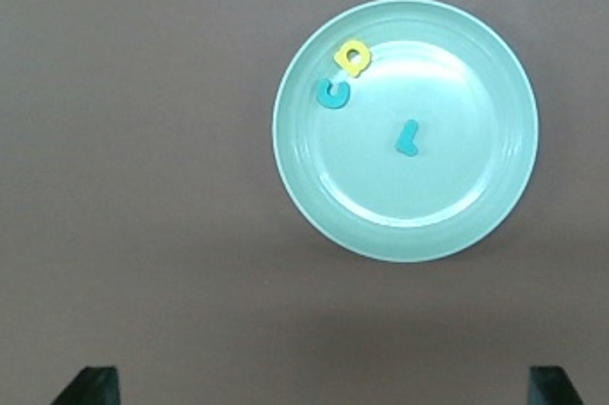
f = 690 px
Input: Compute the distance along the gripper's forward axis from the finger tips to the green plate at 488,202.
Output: 35.6cm
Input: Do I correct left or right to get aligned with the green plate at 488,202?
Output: right
